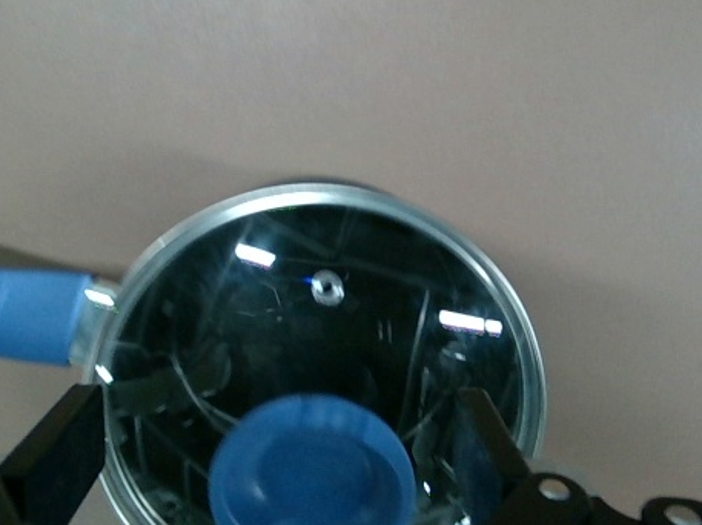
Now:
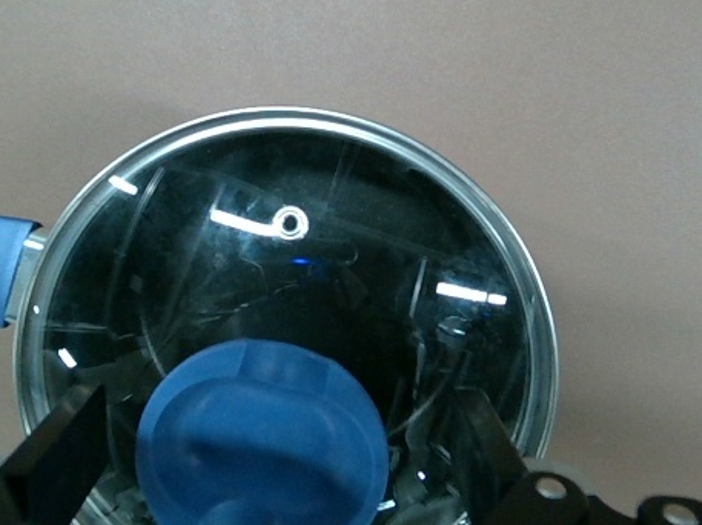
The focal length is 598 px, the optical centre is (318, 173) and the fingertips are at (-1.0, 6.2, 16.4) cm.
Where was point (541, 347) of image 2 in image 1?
[531, 371]
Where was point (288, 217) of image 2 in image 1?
[325, 282]
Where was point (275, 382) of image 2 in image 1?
[324, 432]
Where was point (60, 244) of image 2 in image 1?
[125, 303]
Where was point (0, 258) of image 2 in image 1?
[66, 309]
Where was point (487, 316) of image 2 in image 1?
[484, 344]
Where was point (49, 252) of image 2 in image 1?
[116, 311]
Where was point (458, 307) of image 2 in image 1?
[459, 335]
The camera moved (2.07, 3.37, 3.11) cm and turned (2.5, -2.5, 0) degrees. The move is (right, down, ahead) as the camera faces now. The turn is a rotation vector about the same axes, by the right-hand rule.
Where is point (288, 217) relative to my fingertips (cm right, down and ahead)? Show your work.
In image 1: (325, 282)
Lens distortion: small
With the camera's turn undone = (325, 282) rotated by (-2.5, 2.5, 0) degrees = (351, 309)
Disparity in y = 309 − 217 = 92 px
Pixels from centre = 309 − 173 = 136 px
Depth = (focal length × move down − pixels from centre × move ahead) / disparity = (598 × 3.37 − 136 × 3.11) / 92 = (2015.26 − 422.96) / 92 = 1592.3 / 92 = 17.3 cm
Right of the camera = (x − centre x) × depth / focal length = (288 − 318) × 17.3 / 598 = -0.9 cm
Down from the camera = (y − centre y) × depth / focal length = (217 − 173) × 17.3 / 598 = 1.3 cm
Offset = (right, down, depth) − fingertips = (-0.9, 1.3, 17.3) − (-1.0, 6.2, 16.4) = (0.1, -4.9, 0.9) cm
Between the fingers? no
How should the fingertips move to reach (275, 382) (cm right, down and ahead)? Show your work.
In image 1: (324, 432)
Lens distortion: small
With the camera's turn undone = (324, 432) rotated by (-2.5, 2.5, 0) degrees = (351, 464)
Disparity in y = 464 − 382 = 82 px
Pixels from centre = 464 − 173 = 291 px
Depth = (focal length × move down − pixels from centre × move ahead) / disparity = (598 × 3.37 − 291 × 3.11) / 82 = (2015.26 − 905.01) / 82 = 1110.25 / 82 = 13.5 cm
Right of the camera = (x − centre x) × depth / focal length = (275 − 318) × 13.5 / 598 = -1.0 cm
Down from the camera = (y − centre y) × depth / focal length = (382 − 173) × 13.5 / 598 = 4.7 cm
Offset = (right, down, depth) − fingertips = (-1.0, 4.7, 13.5) − (-1.0, 6.2, 16.4) = (0.0, -1.5, -2.9) cm
Between the fingers? maybe
